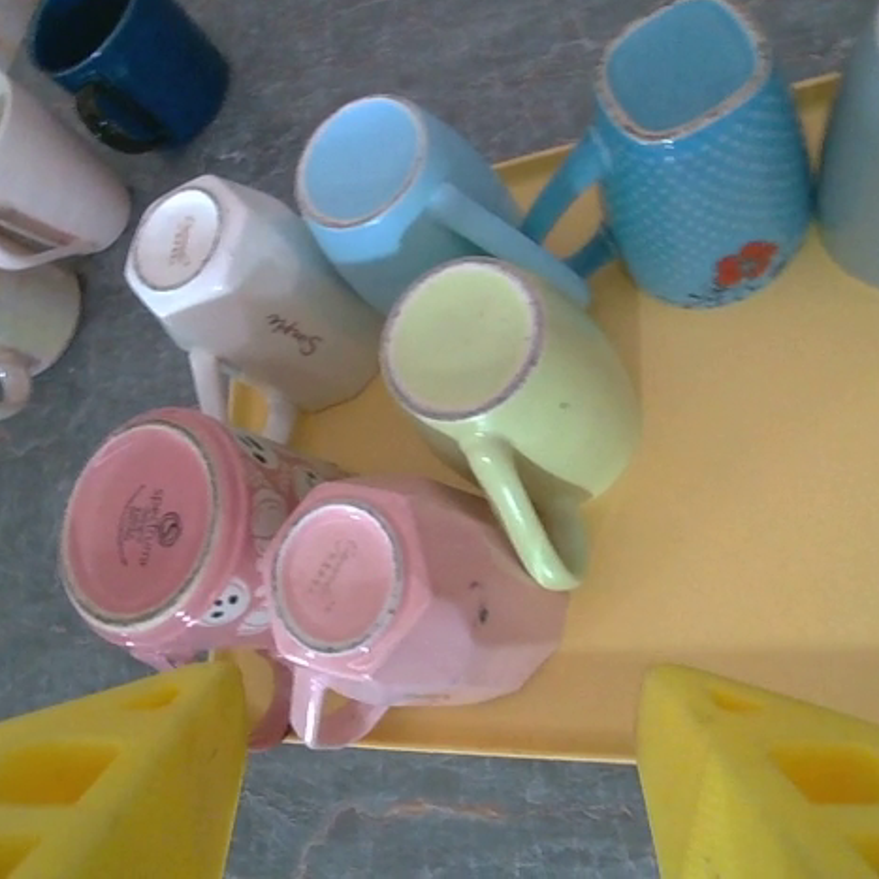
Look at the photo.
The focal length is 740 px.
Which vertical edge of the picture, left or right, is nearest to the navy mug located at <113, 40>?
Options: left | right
left
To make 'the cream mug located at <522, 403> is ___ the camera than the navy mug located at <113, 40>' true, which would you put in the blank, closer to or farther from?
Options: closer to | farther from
closer to
